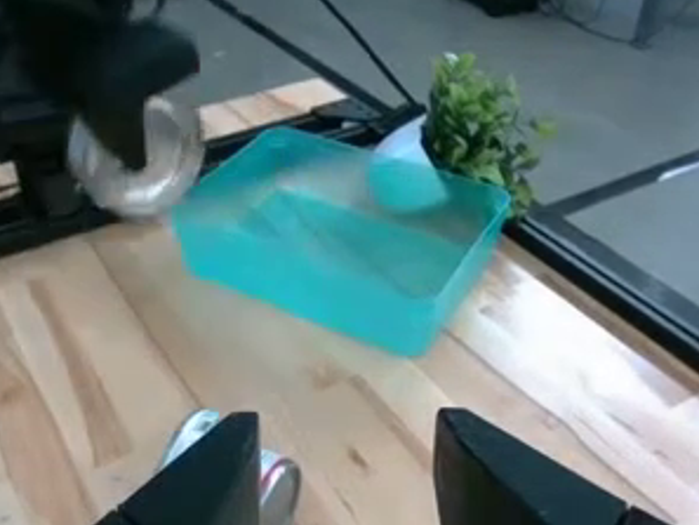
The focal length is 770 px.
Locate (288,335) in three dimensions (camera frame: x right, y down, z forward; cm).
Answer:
(-5.2, 6.0, 63.0)

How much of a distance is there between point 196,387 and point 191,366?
23 mm

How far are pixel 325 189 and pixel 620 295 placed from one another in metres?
0.30

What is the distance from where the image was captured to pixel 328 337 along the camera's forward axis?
2.074 ft

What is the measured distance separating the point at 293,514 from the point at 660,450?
0.887 ft

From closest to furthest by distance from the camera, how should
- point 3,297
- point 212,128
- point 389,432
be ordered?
point 389,432, point 3,297, point 212,128

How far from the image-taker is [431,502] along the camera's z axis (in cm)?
50.5

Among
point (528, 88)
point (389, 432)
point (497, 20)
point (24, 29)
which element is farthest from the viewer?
point (497, 20)

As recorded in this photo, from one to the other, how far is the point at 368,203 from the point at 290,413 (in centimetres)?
27.5

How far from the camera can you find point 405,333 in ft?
1.98

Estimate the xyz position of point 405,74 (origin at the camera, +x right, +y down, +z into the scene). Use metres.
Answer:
(0.219, -0.756, 3.196)

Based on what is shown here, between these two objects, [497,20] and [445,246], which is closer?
[445,246]

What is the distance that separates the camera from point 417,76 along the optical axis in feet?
10.43

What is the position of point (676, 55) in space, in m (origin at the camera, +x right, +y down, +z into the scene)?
(1.378, -0.872, 3.435)

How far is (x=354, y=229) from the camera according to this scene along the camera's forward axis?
75.8 cm

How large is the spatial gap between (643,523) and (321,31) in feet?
11.92

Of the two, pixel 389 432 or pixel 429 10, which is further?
pixel 429 10

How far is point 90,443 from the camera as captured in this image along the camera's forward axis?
1.733 ft

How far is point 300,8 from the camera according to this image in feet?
12.43

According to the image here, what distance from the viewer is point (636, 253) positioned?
2252mm

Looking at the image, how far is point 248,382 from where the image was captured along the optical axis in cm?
58.5

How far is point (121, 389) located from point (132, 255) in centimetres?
17.5
